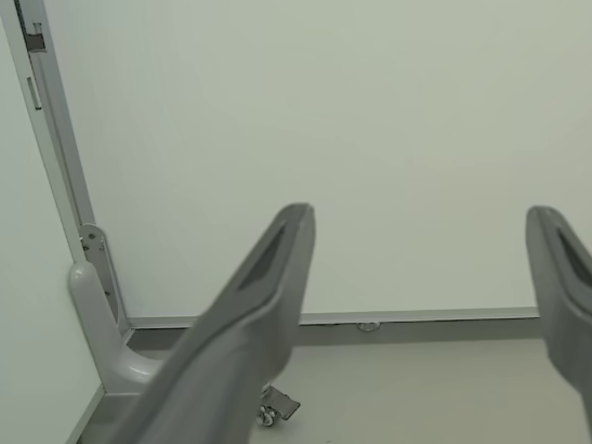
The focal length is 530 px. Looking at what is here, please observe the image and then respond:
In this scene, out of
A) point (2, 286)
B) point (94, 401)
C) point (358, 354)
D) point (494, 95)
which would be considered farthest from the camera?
point (358, 354)

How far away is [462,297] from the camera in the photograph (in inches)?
30.69

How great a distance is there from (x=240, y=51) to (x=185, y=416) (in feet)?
2.05

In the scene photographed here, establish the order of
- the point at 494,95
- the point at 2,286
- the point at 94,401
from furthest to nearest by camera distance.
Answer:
the point at 94,401, the point at 494,95, the point at 2,286

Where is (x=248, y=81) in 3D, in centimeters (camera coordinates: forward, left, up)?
(66.4, 5.5, 17.1)

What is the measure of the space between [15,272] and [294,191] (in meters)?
0.32

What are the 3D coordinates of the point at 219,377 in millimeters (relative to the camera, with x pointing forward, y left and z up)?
(75, 10, -21)

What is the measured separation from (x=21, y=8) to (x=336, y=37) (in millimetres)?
358

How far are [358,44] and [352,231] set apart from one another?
0.26 metres

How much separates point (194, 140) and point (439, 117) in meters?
0.31

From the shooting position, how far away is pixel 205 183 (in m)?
0.74

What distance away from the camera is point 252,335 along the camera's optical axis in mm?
81

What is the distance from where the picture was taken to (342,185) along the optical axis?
716 mm

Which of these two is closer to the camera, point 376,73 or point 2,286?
point 2,286

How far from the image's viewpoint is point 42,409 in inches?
24.31

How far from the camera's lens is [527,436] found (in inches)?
26.33

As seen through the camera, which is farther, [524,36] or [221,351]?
[524,36]

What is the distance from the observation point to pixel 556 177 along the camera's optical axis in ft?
2.21

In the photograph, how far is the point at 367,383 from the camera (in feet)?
2.59

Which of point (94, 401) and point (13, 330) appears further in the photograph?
point (94, 401)

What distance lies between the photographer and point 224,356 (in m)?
0.08

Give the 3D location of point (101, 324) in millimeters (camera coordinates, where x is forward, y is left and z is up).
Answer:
(698, 227, -122)

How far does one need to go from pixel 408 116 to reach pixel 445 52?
0.301 ft
